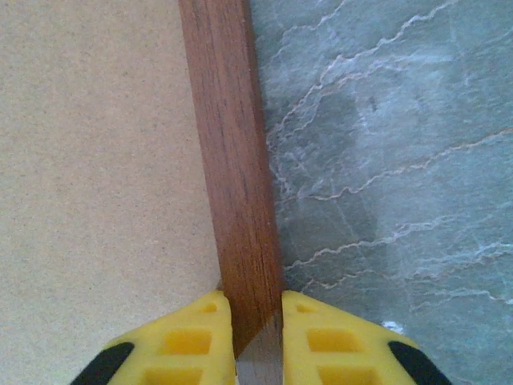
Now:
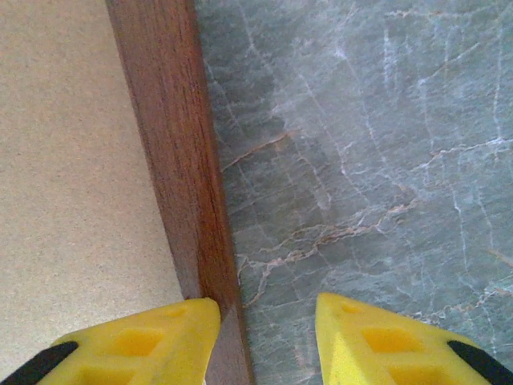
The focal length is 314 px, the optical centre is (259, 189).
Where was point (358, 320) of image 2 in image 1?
on the gripper
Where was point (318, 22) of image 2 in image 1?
out of view
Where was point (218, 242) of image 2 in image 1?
moved
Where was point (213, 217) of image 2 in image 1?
moved
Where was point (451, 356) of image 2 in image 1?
on the gripper
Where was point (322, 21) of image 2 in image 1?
out of view
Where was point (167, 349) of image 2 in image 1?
on the gripper
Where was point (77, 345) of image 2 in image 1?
on the gripper
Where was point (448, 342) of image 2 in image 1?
on the gripper
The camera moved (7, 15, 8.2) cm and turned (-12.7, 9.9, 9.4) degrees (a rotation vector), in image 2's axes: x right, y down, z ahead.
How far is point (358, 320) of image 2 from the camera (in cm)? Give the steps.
Match in image 1: it moves with the camera, so can't triangulate
Depth by eye ≈ 7.3 cm
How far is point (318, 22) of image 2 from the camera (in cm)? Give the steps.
Match in image 1: out of view, so can't triangulate
Depth by eye ≈ 7.6 cm
